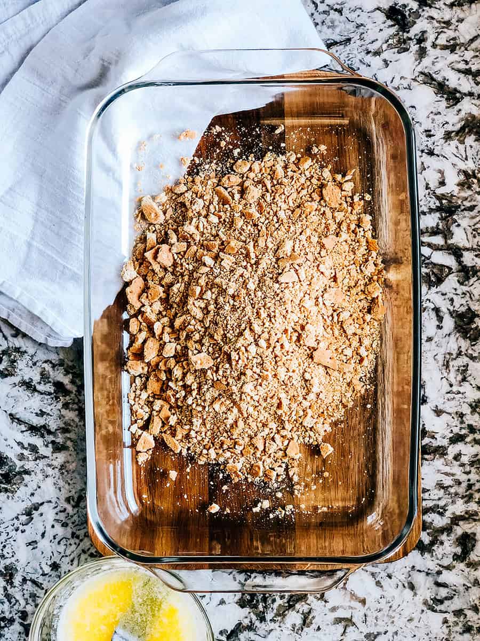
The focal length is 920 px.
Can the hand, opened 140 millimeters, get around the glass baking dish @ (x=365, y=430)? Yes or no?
no
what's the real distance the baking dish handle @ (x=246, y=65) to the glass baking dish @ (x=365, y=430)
271 millimeters
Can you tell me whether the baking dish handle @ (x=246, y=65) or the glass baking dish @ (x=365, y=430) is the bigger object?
the glass baking dish
